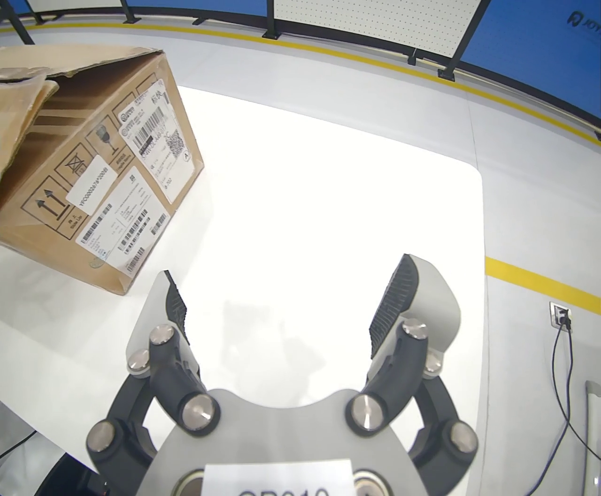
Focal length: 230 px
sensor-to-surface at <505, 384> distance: 771 mm
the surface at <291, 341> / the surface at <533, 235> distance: 1543 mm
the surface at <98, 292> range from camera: 281 mm
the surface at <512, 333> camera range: 859 mm
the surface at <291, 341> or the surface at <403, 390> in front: the surface at <403, 390>
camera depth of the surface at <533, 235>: 1107 mm
